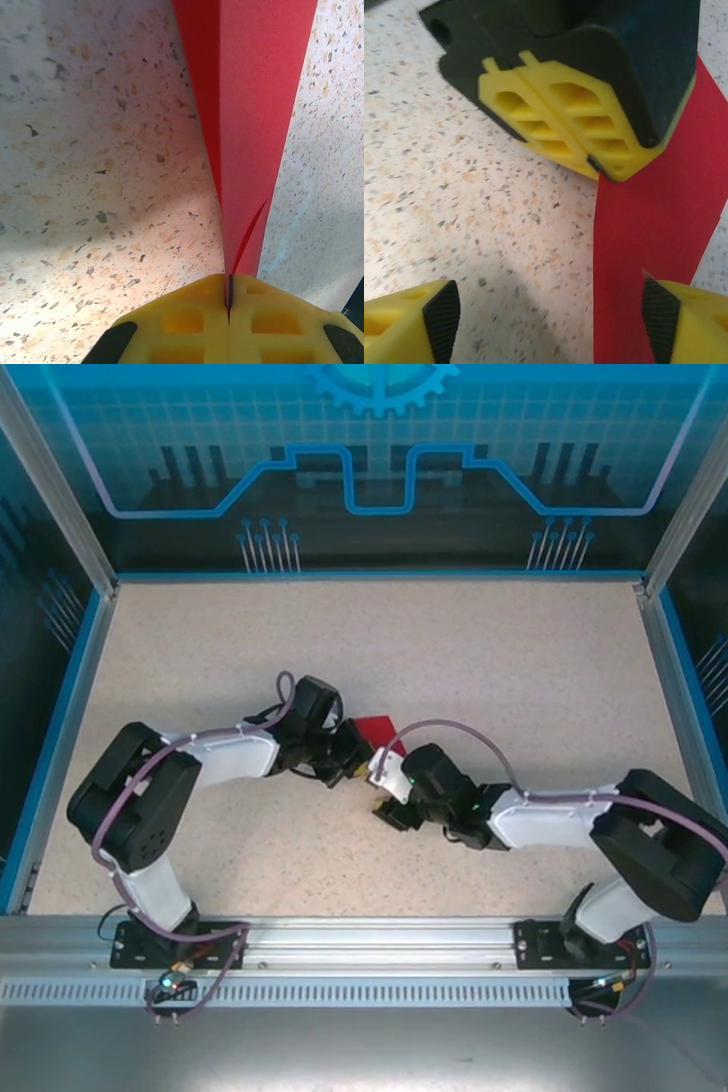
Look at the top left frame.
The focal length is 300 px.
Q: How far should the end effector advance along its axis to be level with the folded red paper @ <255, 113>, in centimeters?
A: 4.9 centimeters.
